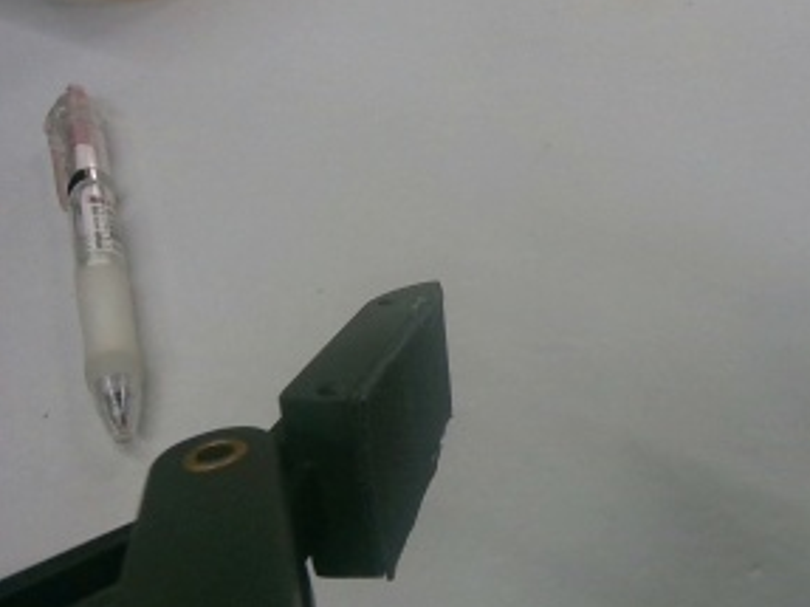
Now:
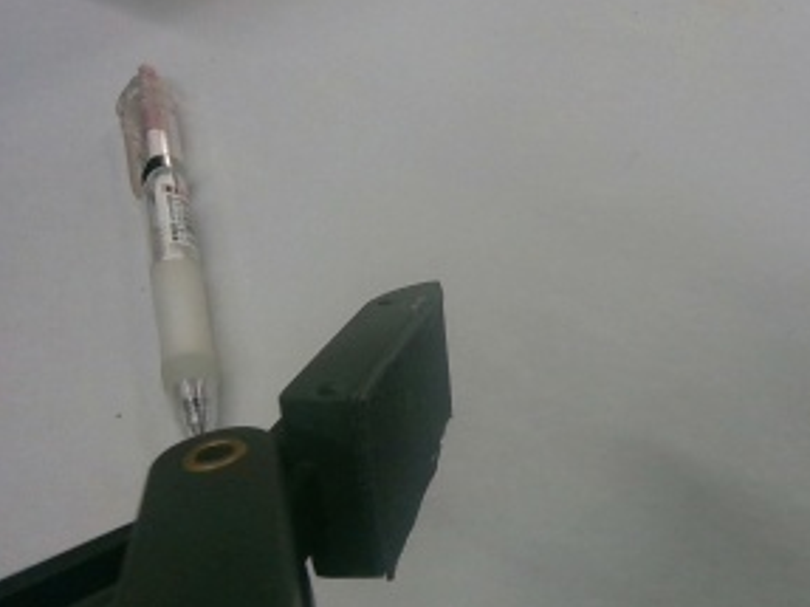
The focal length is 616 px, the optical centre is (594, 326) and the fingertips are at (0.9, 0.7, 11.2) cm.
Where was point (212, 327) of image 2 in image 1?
[138, 327]
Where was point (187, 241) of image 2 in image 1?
[112, 248]
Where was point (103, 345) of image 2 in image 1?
[30, 350]
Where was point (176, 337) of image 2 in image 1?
[99, 336]
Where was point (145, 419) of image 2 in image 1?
[73, 417]
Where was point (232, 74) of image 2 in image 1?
[161, 91]
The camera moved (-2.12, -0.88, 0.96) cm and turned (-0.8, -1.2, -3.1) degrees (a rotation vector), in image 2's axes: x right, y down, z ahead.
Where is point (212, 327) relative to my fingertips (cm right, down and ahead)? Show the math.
Match in image 1: (138, 327)
Lens distortion: small
Corrected for the turn = (138, 327) rotated by (0.8, 1.2, 3.1) degrees = (158, 294)
Disparity in x = 158 - 212 = -54 px
Pixels from centre = 158 - 594 = -436 px
Depth = (focal length × move right - pixels from centre × move ahead) / disparity = (616 × (-2.12) - (-436) × 0.96) / (-54) = (-1305.92 - (-418.56)) / (-54) = -887.36 / (-54) = 16.4 cm
Right of the camera = (x - centre x) × depth / focal length = (212 - 594) × 16.4 / 616 = -10.2 cm
Down from the camera = (y - centre y) × depth / focal length = (327 - 326) × 16.4 / 616 = 0.0 cm
From the fingertips = (right, down, depth) - fingertips = (-10.2, 0.0, 16.4) - (0.9, 0.7, 11.2) = (-11.1, -0.7, 5.2) cm
Between the fingers? no
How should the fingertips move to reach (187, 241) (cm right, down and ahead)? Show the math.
Match in image 1: (112, 248)
Lens distortion: small
Corrected for the turn = (112, 248) rotated by (0.8, 1.2, 3.1) degrees = (137, 215)
Disparity in x = 137 - 187 = -50 px
Pixels from centre = 137 - 594 = -457 px
Depth = (focal length × move right - pixels from centre × move ahead) / disparity = (616 × (-2.12) - (-457) × 0.96) / (-50) = (-1305.92 - (-438.72)) / (-50) = -867.2 / (-50) = 17.3 cm
Right of the camera = (x - centre x) × depth / focal length = (187 - 594) × 17.3 / 616 = -11.4 cm
Down from the camera = (y - centre y) × depth / focal length = (241 - 326) × 17.3 / 616 = -2.4 cm
From the fingertips = (right, down, depth) - fingertips = (-11.4, -2.4, 17.3) - (0.9, 0.7, 11.2) = (-12.3, -3.1, 6.1) cm
Between the fingers? no
